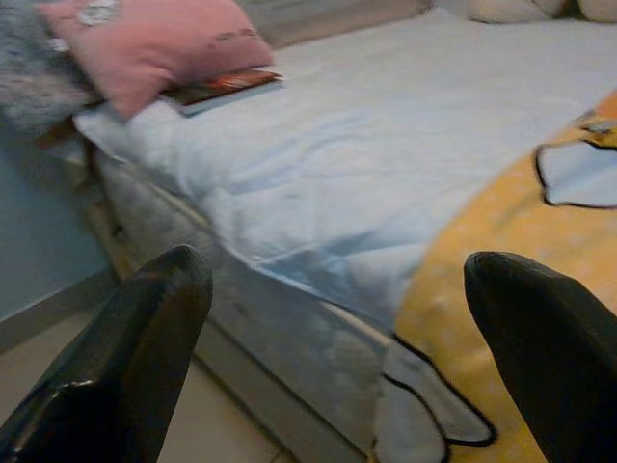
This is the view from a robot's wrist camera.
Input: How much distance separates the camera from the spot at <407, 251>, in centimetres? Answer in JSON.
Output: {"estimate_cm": 33.3}
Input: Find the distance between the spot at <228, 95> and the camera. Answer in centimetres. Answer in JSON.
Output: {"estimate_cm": 68.1}
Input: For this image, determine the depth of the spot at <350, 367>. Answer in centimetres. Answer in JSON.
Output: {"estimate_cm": 38.7}
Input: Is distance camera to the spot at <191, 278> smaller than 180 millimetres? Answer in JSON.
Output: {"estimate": true}
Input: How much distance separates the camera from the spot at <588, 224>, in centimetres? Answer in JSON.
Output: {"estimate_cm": 29.0}
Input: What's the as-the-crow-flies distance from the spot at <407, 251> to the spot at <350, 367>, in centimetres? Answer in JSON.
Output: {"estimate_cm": 13.6}
